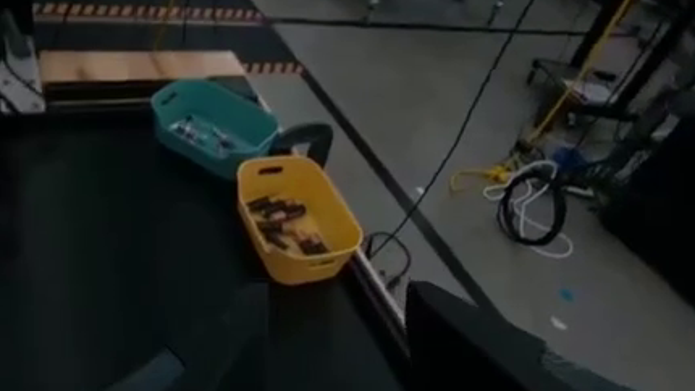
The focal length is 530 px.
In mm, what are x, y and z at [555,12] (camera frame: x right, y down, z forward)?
(1681, -1501, 4548)

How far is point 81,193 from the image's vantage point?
560mm

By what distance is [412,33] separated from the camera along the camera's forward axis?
3557mm

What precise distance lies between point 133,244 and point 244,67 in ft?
7.197

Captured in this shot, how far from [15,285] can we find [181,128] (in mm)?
303

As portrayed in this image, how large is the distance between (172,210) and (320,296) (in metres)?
0.197

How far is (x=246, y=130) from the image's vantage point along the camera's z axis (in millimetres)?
707

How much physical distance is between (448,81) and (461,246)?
54.78 inches

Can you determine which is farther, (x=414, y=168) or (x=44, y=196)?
(x=414, y=168)

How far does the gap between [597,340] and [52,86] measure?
189.0 centimetres

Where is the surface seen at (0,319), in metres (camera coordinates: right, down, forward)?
(-0.304, 0.109, 0.423)

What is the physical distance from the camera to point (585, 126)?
10.370ft

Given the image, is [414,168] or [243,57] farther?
[243,57]

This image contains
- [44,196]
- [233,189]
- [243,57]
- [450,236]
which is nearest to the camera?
[44,196]

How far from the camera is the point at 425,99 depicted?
2.902 meters

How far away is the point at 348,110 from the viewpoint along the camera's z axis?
2571 mm

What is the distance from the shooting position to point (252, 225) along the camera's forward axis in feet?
1.848

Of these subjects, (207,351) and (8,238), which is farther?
(8,238)

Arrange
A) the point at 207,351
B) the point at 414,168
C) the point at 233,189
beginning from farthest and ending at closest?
the point at 414,168 → the point at 233,189 → the point at 207,351

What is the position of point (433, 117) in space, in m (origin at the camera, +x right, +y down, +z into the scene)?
(0.434, -0.402, 2.787)

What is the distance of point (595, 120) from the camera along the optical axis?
320.4cm

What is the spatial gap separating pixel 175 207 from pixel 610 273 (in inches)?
82.11

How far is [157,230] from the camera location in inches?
21.92
